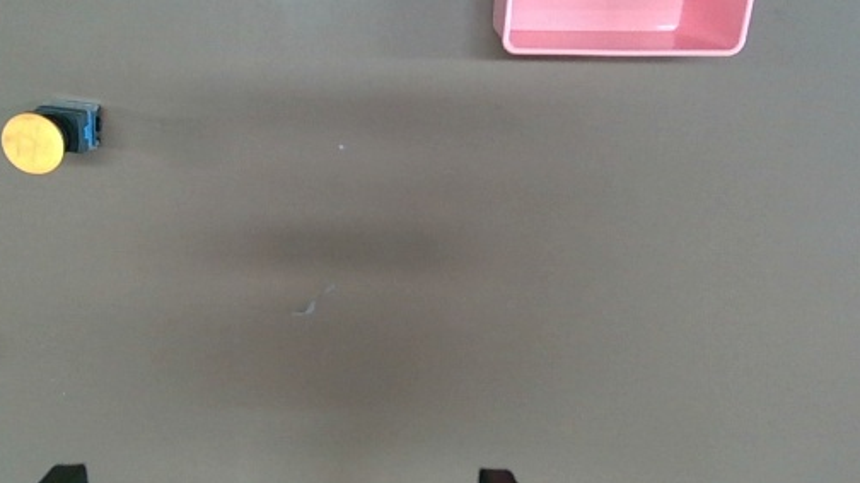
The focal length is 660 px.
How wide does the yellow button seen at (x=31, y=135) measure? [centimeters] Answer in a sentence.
Side to side, the width of the yellow button seen at (x=31, y=135) is about 3.9 centimeters.
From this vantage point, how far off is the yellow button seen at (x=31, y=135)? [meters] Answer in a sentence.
In this image, the depth of the yellow button seen at (x=31, y=135) is roughly 0.415 meters.
